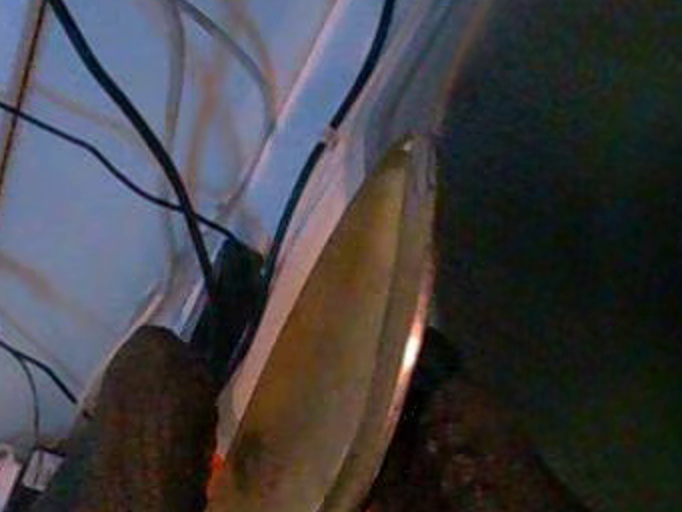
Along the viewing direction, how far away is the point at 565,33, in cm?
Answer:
37.6 cm
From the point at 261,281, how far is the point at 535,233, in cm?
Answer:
23.7 cm
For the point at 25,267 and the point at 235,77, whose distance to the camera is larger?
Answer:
the point at 25,267
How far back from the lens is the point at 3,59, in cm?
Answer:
47.5 cm
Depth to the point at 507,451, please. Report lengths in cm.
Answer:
7.5 cm
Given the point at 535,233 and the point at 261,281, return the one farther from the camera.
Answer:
the point at 261,281
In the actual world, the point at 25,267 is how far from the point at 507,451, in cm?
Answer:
58.0 cm
